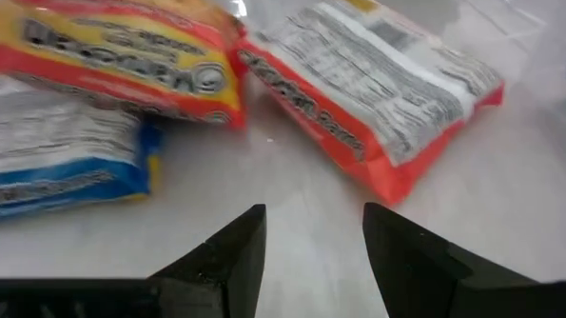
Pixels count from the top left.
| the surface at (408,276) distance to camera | 7.4 centimeters |
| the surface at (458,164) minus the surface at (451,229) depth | 2.3 centimeters |
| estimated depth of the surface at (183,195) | 16.9 centimeters |
